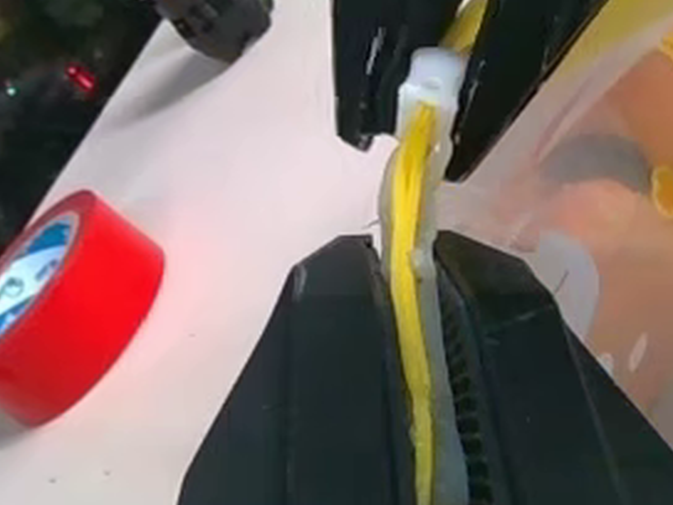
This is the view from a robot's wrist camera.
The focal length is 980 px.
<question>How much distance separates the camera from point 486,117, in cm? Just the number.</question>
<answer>10.0</answer>
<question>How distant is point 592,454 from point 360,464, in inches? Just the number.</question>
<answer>0.6</answer>
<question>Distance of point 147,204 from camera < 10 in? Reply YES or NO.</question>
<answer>NO</answer>
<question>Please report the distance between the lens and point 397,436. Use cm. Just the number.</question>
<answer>6.8</answer>
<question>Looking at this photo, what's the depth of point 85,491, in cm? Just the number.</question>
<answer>37.8</answer>
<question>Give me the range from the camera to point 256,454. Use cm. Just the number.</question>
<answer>6.9</answer>
